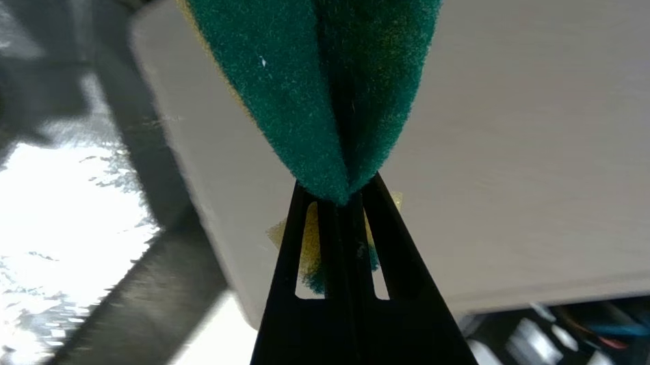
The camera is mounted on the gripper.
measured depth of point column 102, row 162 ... 54.8cm
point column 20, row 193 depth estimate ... 50.5cm
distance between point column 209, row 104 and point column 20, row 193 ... 37.1cm
